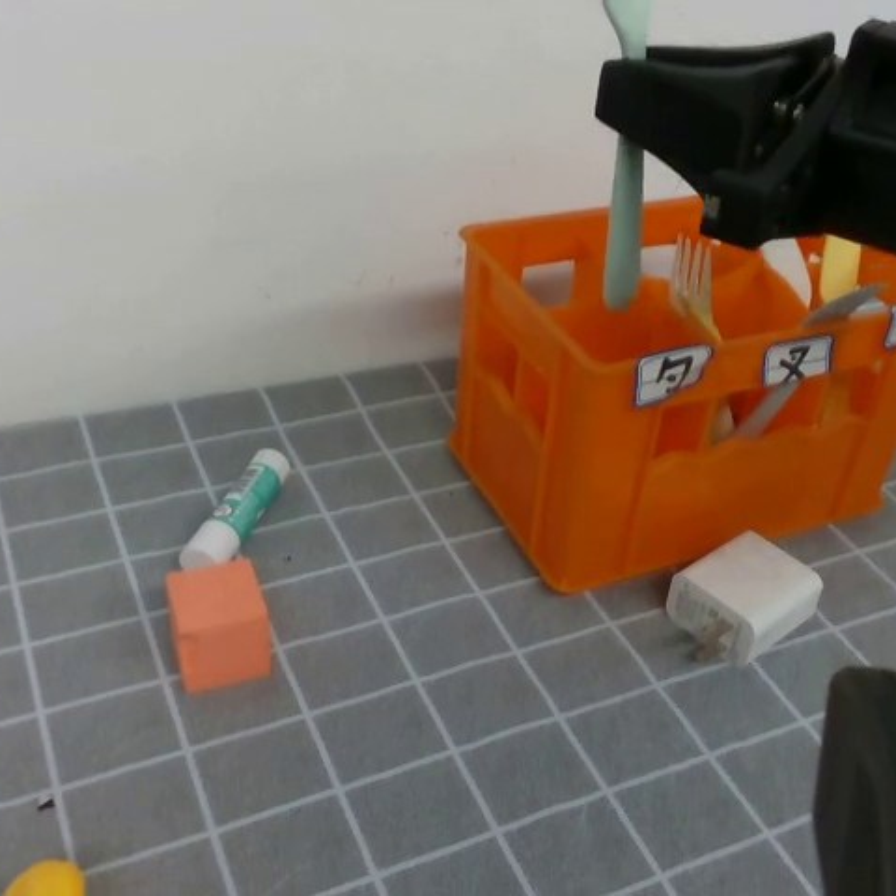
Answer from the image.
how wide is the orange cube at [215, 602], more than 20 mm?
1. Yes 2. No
1. Yes
